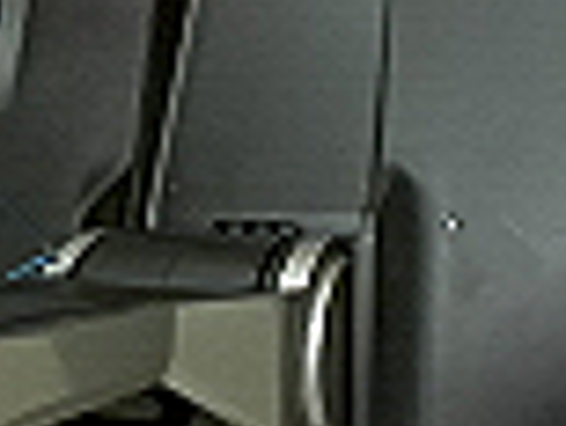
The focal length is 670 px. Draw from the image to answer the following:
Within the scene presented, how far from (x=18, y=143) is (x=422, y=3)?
33.8 cm

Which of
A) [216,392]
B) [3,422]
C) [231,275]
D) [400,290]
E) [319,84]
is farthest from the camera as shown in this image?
[319,84]

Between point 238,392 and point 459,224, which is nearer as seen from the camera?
point 238,392

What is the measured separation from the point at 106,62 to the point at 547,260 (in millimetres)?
361

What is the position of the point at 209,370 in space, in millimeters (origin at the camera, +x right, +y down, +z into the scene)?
(-30, 67, 290)

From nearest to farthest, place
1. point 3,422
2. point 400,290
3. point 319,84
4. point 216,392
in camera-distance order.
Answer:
point 3,422 → point 216,392 → point 400,290 → point 319,84

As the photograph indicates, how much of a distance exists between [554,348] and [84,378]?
0.262 meters

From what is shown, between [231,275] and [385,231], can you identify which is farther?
[385,231]

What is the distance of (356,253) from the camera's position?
0.364 metres

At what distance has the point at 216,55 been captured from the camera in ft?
1.740

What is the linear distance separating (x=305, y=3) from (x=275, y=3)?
25 mm

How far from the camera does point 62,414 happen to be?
222 mm

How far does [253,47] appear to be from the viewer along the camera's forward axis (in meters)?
0.517

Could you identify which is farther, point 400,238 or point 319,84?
point 319,84

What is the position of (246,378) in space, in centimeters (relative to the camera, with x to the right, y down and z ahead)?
(-1.6, 7.5, 31.0)

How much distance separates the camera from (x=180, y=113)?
0.535 meters

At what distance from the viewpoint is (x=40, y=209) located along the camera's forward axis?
1.771 feet

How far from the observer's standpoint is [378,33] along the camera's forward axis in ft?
1.543

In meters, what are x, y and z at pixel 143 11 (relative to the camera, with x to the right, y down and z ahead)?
(-0.106, -0.156, 0.527)

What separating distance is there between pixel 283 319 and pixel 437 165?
14.8 centimetres

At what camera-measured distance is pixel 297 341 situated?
0.337 m

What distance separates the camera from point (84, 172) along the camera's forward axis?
526 millimetres
